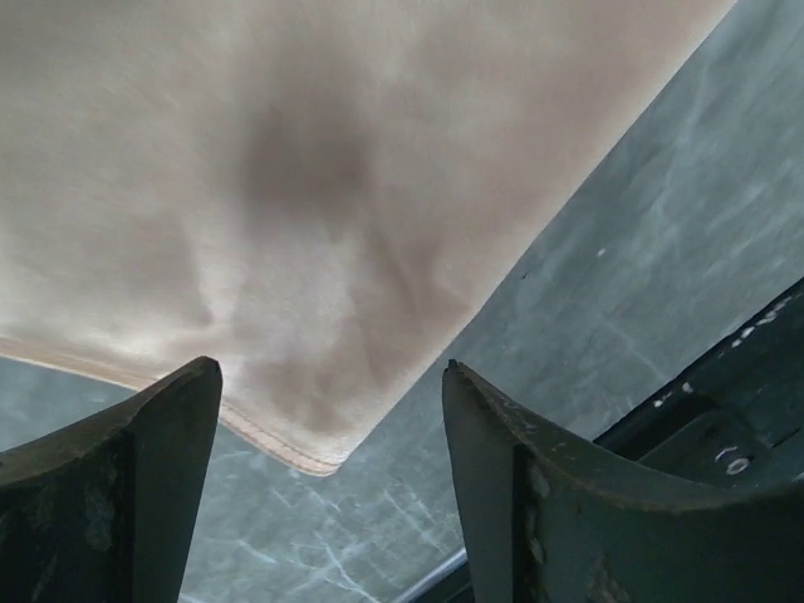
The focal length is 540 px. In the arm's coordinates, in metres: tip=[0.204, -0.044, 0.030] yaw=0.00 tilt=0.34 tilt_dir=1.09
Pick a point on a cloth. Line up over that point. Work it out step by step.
Cloth: pixel (147, 182)
Going straight down, the gripper lands at: (319, 315)
Error right in the image ≈ -0.043 m
Error up in the image ≈ 0.047 m
Image right, in the arm's axes = (cos(yaw), sin(yaw)) = (cos(0.00), sin(0.00)) = (1.000, 0.000)
Image up, in the arm's axes = (-sin(yaw), cos(yaw)) = (0.000, 1.000)
Move = error right × image right + error up × image up = -0.043 × (1.000, 0.000) + 0.047 × (0.000, 1.000) = (-0.043, 0.047) m
New position = tip + move = (0.204, -0.044) + (-0.043, 0.047) = (0.161, 0.003) m
Distance to move = √((-0.043)² + 0.047²) = 0.064 m
Lined up to begin with (within 0.02 m)? 0.064 ≥ 0.02, so no
